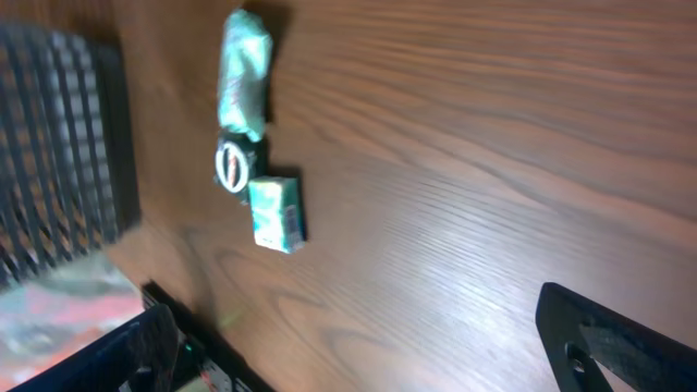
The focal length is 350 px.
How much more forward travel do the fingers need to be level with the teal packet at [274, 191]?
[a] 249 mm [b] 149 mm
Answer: [a] 249 mm
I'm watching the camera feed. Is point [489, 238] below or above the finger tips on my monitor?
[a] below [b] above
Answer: [b] above
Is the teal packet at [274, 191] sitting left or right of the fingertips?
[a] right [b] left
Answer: [b] left
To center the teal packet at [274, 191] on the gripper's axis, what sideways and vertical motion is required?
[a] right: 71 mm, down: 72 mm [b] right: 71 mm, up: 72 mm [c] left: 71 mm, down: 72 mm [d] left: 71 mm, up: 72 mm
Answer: [c] left: 71 mm, down: 72 mm
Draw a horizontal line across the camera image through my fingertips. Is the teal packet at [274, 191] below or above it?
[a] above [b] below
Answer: [a] above
